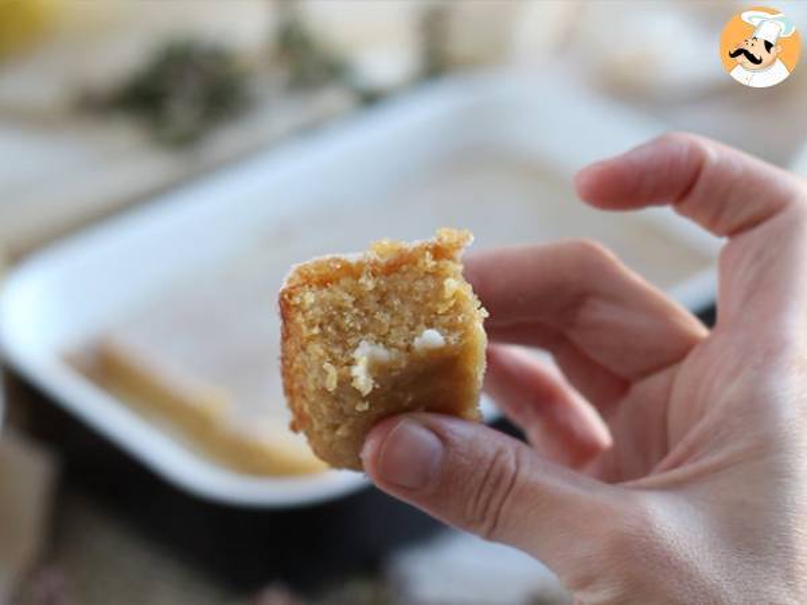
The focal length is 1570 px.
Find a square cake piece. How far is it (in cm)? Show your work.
Location: (379, 342)
Edges: (293, 422), (471, 237)
Size in pixels = √((471 - 293)² + (422 - 237)²) = 257 px
Actual size ≈ 5.2 cm
Distance from the camera = focal length · actual size / size in pixels = 1570 · 5.2 / 257 = 31.8 cm
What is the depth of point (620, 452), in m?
0.404
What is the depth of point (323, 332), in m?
0.316
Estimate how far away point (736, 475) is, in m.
0.327
